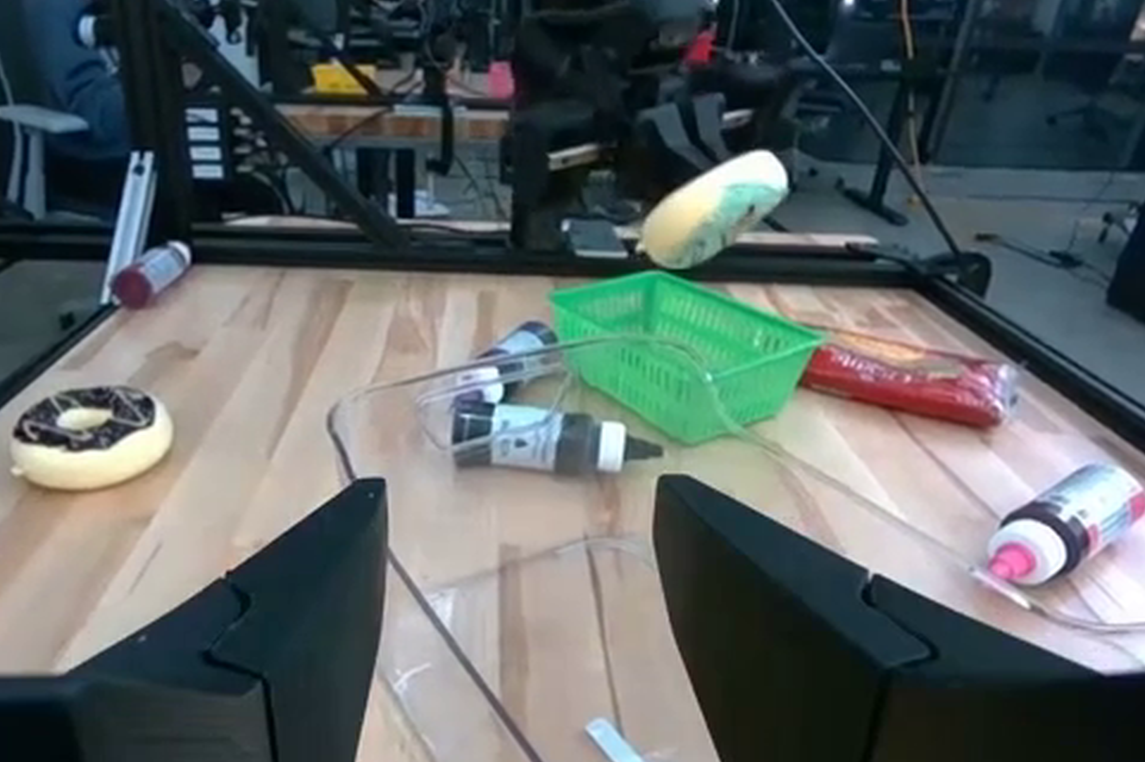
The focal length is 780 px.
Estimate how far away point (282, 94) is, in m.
1.811
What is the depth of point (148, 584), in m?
0.357
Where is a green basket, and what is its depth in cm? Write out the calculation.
Location: (608, 301)
Edge pixels: (552, 309), (784, 401)
Span in the image = √((784 − 552)² + (401 − 309)²) = 250 px
Actual span ≈ 16.0 cm
Distance from the camera = focal length × actual span / span in the image = 780 × 16.0 / 250 = 49.9 cm
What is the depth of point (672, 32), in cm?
43.2
